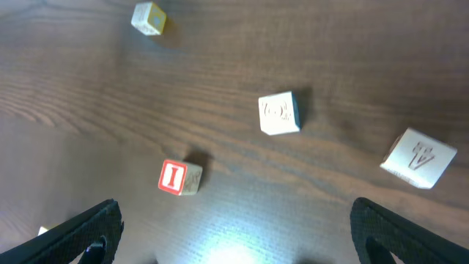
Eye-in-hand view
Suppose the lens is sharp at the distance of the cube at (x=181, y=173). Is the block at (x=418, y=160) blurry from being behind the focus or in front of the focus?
in front of the focus
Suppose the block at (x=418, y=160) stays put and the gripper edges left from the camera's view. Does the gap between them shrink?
no
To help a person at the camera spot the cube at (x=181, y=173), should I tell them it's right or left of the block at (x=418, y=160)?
left
